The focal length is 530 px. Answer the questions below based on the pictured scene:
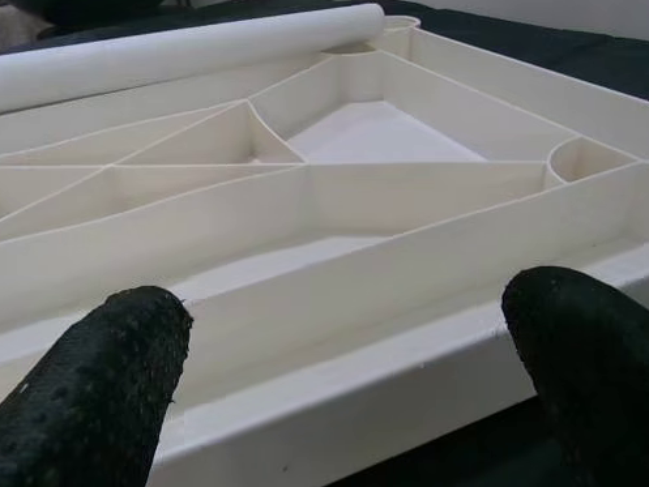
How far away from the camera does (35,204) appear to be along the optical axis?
0.716ft

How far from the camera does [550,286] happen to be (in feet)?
0.29

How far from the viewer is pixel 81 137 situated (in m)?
0.30

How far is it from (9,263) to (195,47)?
0.18 meters

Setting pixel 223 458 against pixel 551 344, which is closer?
pixel 551 344

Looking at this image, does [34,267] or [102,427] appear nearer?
[102,427]

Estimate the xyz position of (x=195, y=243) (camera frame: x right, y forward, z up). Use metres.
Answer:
(-0.053, 0.215, 0.000)

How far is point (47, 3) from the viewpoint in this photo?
2.775ft

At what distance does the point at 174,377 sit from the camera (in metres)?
0.09

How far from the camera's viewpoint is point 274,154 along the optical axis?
0.28 meters

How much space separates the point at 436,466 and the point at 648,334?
8.8 centimetres

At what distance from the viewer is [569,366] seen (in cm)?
7.9

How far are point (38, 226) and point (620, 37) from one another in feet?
1.74

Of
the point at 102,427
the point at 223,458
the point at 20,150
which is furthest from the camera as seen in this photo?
the point at 20,150

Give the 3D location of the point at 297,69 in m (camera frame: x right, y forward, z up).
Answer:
(-0.019, 0.357, 0.117)

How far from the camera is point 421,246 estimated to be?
0.552ft

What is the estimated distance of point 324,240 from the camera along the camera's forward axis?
0.747ft

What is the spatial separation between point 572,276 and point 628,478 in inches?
1.32

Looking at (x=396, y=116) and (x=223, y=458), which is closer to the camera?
(x=223, y=458)

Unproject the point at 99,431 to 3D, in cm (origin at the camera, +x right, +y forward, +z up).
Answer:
(-2.8, 6.4, -2.3)

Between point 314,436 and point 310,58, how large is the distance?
0.955 feet

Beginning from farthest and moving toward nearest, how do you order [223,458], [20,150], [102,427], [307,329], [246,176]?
[20,150], [246,176], [307,329], [223,458], [102,427]
